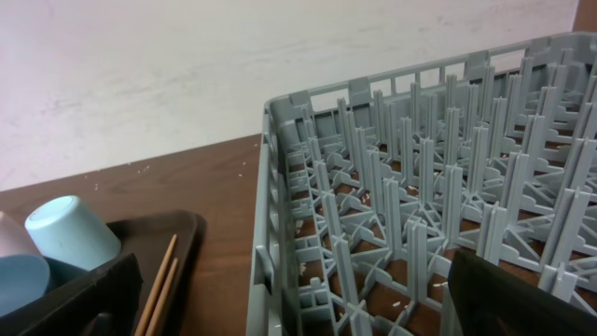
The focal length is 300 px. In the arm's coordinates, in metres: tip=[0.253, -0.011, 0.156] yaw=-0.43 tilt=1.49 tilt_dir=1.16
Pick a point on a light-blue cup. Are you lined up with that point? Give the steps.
Light-blue cup: pixel (76, 241)
Where the gripper would land if lowered vertically: below the image
Error right in the image ≈ -0.283 m
Error up in the image ≈ 0.189 m
Image right, in the arm's axes = (cos(yaw), sin(yaw)) = (cos(-0.43), sin(-0.43)) = (0.909, -0.417)
Image up, in the arm's axes = (-sin(yaw), cos(yaw)) = (0.417, 0.909)
Move = error right × image right + error up × image up = -0.283 × (0.909, -0.417) + 0.189 × (0.417, 0.909) = (-0.178, 0.290) m
Target = tip + move = (0.253, -0.011) + (-0.178, 0.290) = (0.075, 0.279) m
Distance to move = √((-0.178)² + 0.290²) = 0.340 m
Lined up (within 0.02 m)? 0.340 ≥ 0.02, so no
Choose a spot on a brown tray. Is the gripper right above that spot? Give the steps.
Brown tray: pixel (144, 233)
Where the gripper would land if lowered vertically: below the image
Error right in the image ≈ -0.246 m
Error up in the image ≈ 0.241 m
Image right, in the arm's axes = (cos(yaw), sin(yaw)) = (cos(-0.43), sin(-0.43)) = (0.909, -0.417)
Image up, in the arm's axes = (-sin(yaw), cos(yaw)) = (0.417, 0.909)
Move = error right × image right + error up × image up = -0.246 × (0.909, -0.417) + 0.241 × (0.417, 0.909) = (-0.123, 0.322) m
Target = tip + move = (0.253, -0.011) + (-0.123, 0.322) = (0.130, 0.311) m
Distance to move = √((-0.123)² + 0.322²) = 0.345 m
Lined up (within 0.02 m)? 0.345 ≥ 0.02, so no
